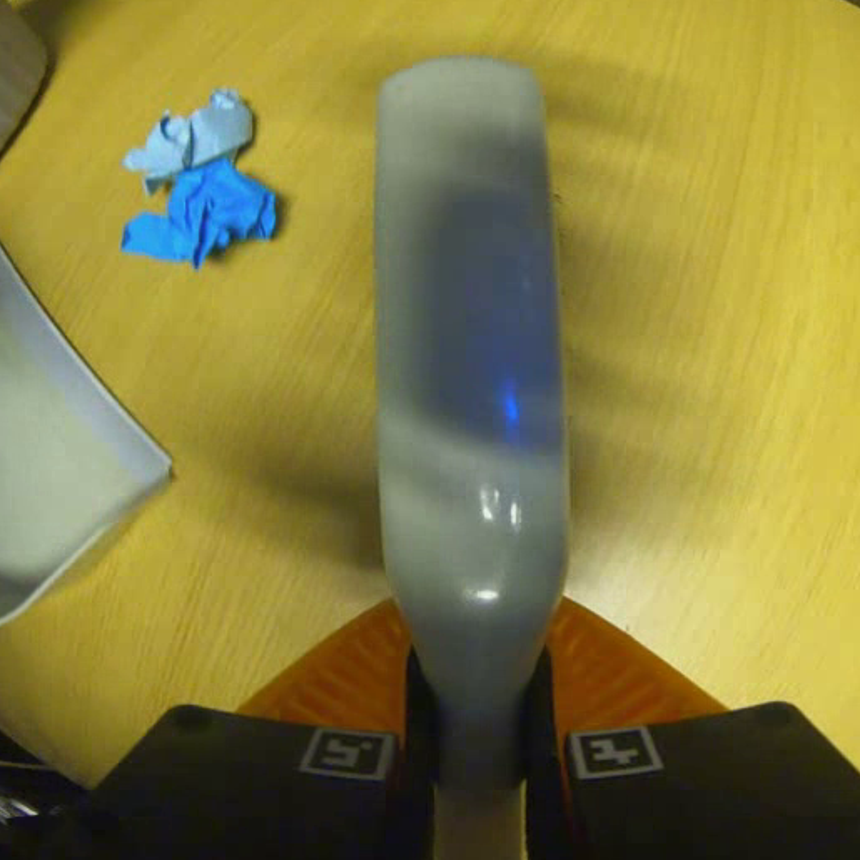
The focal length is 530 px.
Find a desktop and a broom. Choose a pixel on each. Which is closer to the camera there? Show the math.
Desktop: at (815, 381), depth ≈ 17.3 cm
Broom: at (468, 381), depth ≈ 9.2 cm
Depths: 9.2 < 17.3
Closer to the camera: broom
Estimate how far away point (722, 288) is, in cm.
18.0
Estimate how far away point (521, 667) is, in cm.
9.2
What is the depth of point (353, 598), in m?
0.169
